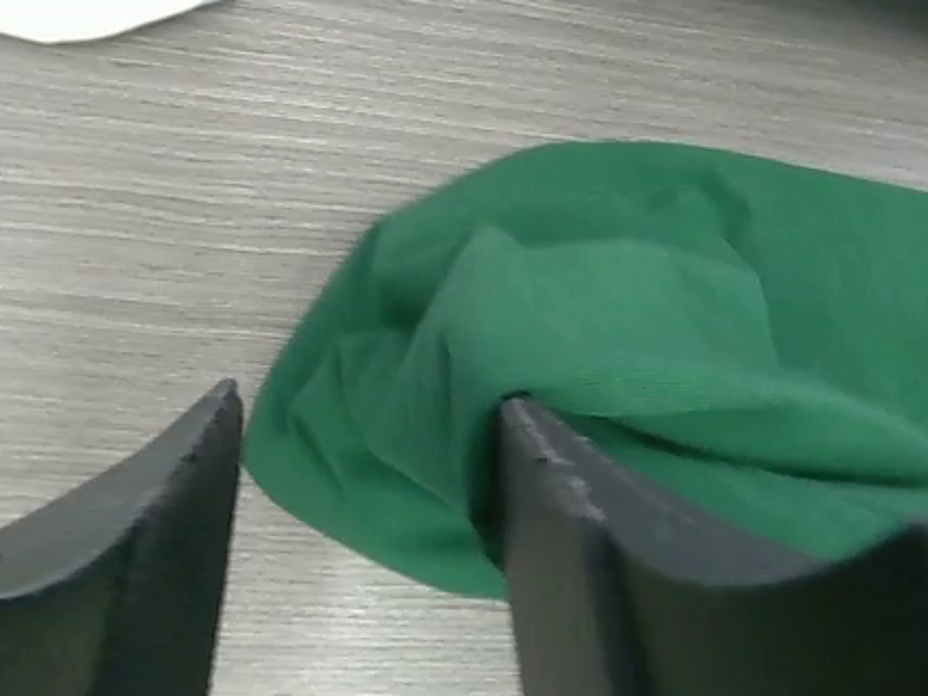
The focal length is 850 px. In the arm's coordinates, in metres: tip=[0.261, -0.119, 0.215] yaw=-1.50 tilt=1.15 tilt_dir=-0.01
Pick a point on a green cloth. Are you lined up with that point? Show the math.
Green cloth: at (769, 331)
Going straight down, the gripper lands at: (287, 474)
Gap right in the image ≈ 0.212 m
Gap up in the image ≈ 0.065 m
Image right, in the arm's axes = (cos(yaw), sin(yaw)) = (cos(-1.50), sin(-1.50)) = (0.071, -0.997)
Image up, in the arm's axes = (-sin(yaw), cos(yaw)) = (0.997, 0.071)
Move = gap right × image right + gap up × image up = 0.212 × (0.071, -0.997) + 0.065 × (0.997, 0.071) = (0.080, -0.207) m
Goal = tip + move = (0.261, -0.119) + (0.080, -0.207) = (0.341, -0.326) m
Length of the move = √(0.080² + (-0.207)²) = 0.222 m
Lined up (within 0.02 m)? 0.222 ≥ 0.02, so no
